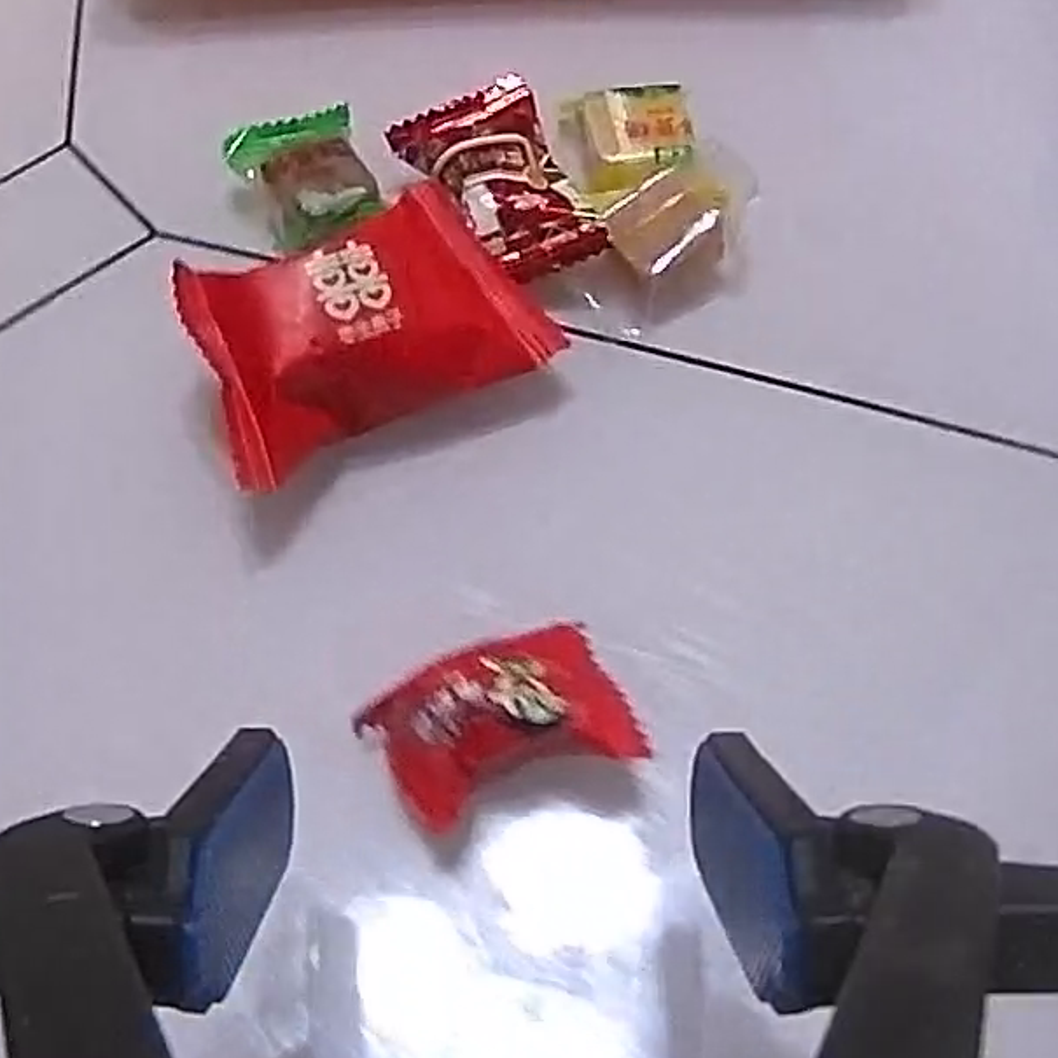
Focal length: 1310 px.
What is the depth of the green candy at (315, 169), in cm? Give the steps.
True size ≈ 2.5 cm
Opposite edges: (251, 196), (356, 153)
Size in pixels = √((356 - 251)² + (196 - 153)²) = 113 px
Depth = focal length · true size / size in pixels = 1310 · 2.5 / 113 = 29.0 cm
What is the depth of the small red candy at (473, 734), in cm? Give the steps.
True size ≈ 3.8 cm
Opposite edges: (387, 768), (614, 680)
Size in pixels = √((614 - 387)² + (768 - 680)²) = 243 px
Depth = focal length · true size / size in pixels = 1310 · 3.8 / 243 = 20.5 cm
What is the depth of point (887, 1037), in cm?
6.9
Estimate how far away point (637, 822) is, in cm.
20.4
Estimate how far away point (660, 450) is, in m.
0.248
